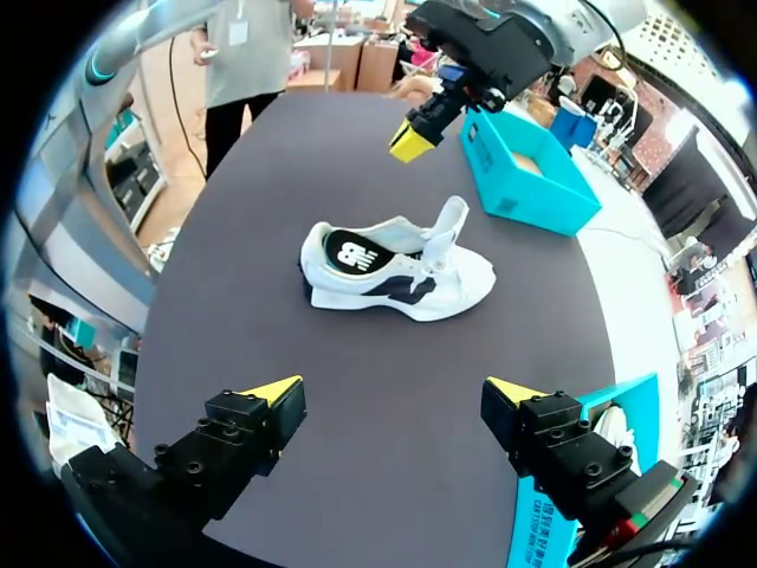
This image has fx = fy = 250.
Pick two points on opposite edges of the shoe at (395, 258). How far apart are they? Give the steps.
True span ≈ 13.2 cm
Edges: (388, 221), (406, 314)
Apparent span = sqrt((406 - 388)^2 + (314 - 221)^2) = 95 px
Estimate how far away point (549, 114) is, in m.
2.92
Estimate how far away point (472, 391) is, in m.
0.34
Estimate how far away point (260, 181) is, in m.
0.44
